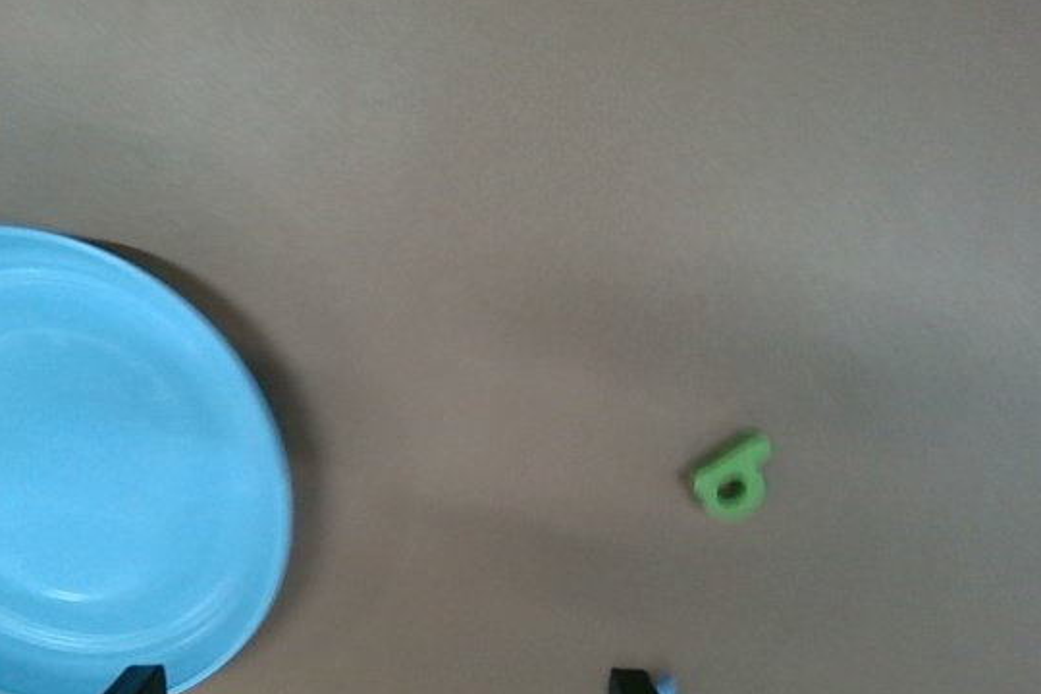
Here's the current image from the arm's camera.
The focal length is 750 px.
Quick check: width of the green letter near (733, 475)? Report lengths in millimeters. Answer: 32 mm.
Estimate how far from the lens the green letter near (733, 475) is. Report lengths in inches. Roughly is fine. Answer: 11 in.
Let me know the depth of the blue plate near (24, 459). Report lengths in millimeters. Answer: 303 mm.
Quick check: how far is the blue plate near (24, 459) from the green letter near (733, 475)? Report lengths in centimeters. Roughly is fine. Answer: 28 cm.
